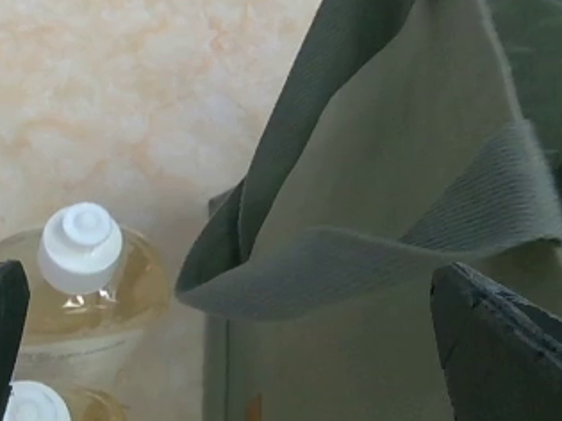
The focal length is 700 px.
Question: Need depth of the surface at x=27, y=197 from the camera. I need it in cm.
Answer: approximately 45.9 cm

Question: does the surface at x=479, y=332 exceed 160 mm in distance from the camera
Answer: no

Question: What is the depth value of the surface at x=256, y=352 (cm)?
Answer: approximately 40.4 cm

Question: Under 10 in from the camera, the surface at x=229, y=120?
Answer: no

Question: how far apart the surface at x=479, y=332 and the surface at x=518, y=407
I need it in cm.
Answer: approximately 1.8 cm

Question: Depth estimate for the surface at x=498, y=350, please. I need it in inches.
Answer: approximately 4.6 in

